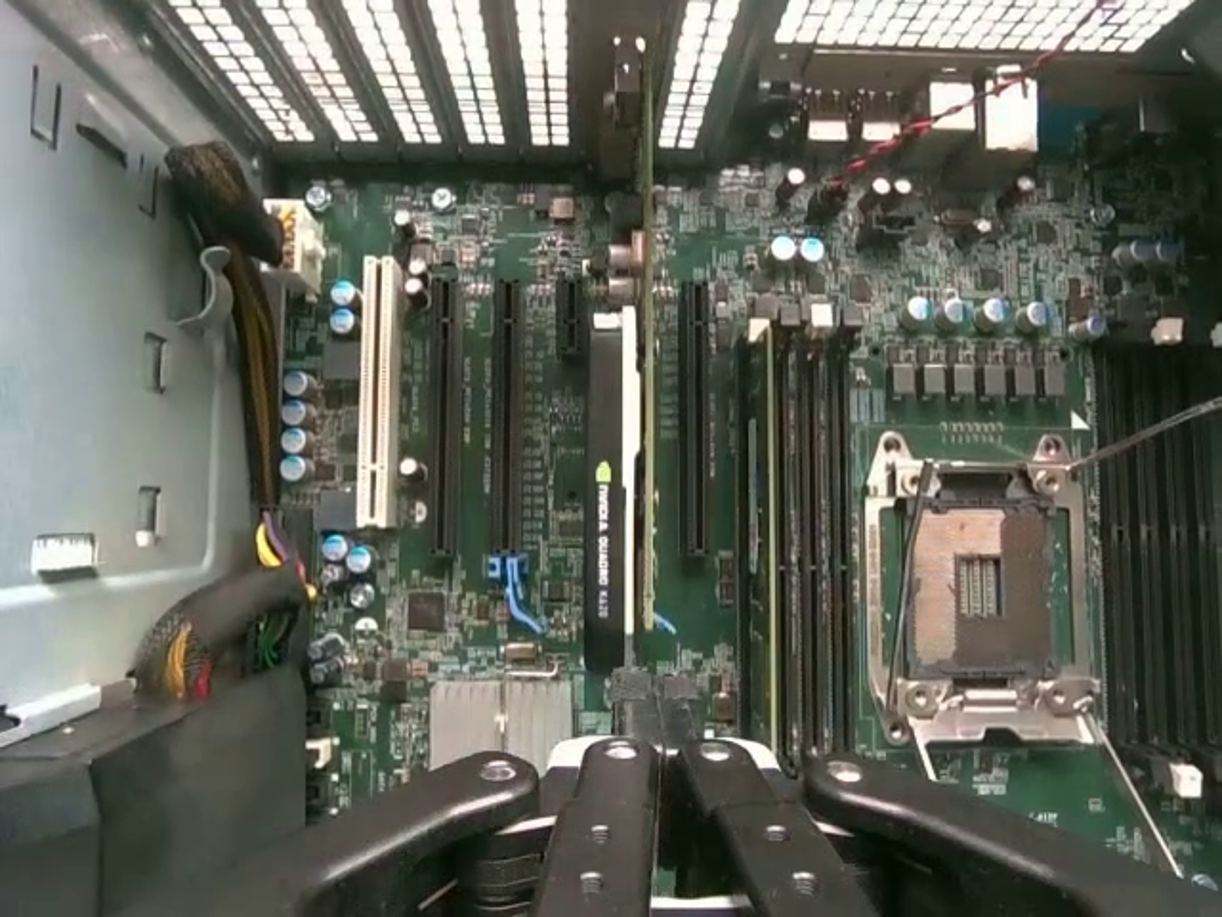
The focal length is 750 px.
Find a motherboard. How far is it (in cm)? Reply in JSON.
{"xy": [875, 539], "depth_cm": 24.9}
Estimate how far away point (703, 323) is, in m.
0.25
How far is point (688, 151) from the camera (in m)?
0.25
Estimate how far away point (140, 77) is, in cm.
18.0
